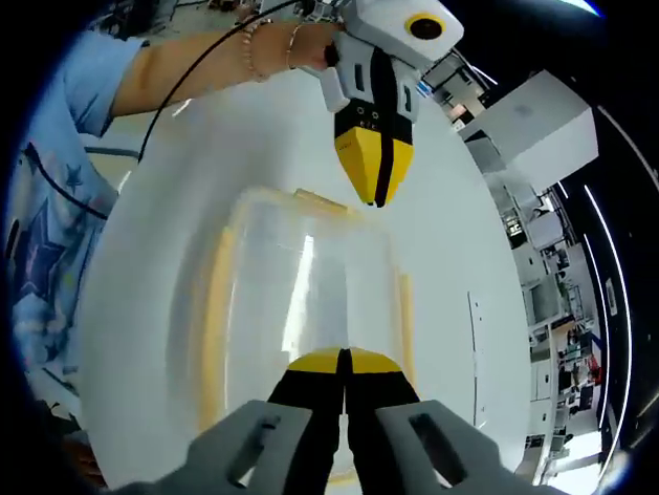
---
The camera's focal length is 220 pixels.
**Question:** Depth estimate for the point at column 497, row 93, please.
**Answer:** Approximately 2.164 m.

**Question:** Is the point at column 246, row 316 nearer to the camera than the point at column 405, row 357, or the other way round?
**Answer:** The point at column 246, row 316.

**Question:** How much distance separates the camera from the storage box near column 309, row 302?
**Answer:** Approximately 0.212 m.

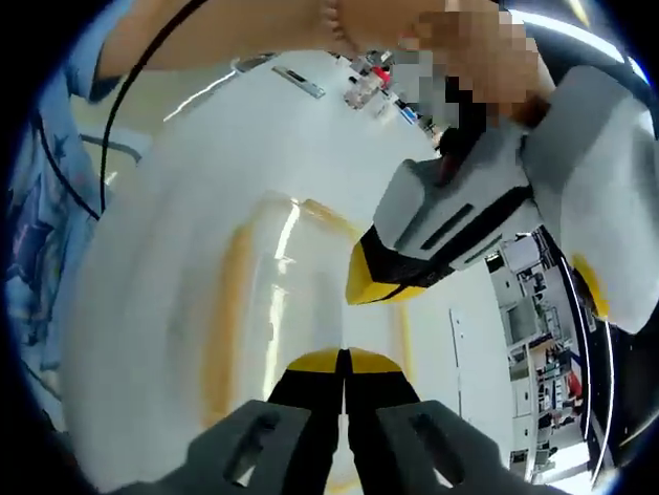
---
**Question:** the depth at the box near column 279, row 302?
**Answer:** Approximately 0.198 m.

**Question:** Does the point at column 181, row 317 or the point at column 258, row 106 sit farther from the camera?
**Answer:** The point at column 258, row 106.

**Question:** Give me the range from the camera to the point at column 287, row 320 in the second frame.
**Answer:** Approximately 0.195 m.

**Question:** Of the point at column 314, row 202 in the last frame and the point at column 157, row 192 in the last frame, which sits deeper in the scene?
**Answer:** The point at column 314, row 202 in the last frame.

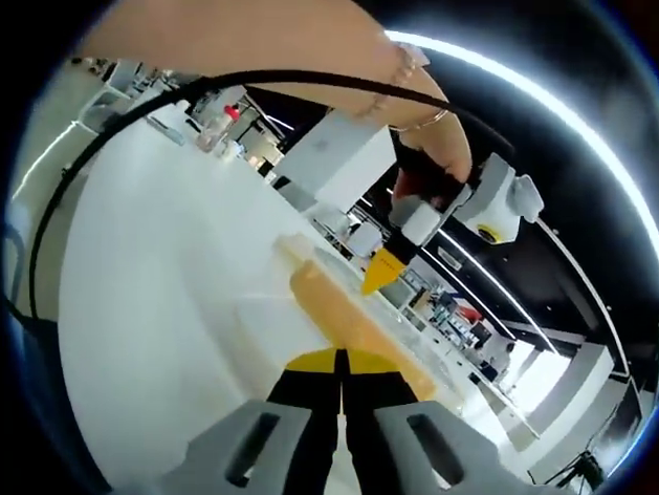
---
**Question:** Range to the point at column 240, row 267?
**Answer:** Approximately 0.265 m.

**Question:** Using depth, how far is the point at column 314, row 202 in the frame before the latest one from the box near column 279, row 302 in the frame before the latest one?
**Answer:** Approximately 0.149 m.

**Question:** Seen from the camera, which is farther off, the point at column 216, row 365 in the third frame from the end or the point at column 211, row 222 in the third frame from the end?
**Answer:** The point at column 211, row 222 in the third frame from the end.

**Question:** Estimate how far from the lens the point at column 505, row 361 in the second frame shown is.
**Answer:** Approximately 0.584 m.

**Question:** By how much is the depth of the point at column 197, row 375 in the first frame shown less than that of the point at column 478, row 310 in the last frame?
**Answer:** 4.345 m.

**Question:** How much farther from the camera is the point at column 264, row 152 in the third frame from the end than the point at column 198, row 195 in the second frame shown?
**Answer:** 0.067 m.

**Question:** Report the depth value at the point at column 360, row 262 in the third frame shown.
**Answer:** Approximately 2.725 m.

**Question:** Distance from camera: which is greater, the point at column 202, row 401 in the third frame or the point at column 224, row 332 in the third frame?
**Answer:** The point at column 224, row 332 in the third frame.

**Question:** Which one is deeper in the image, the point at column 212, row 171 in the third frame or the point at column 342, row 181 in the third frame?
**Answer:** The point at column 342, row 181 in the third frame.

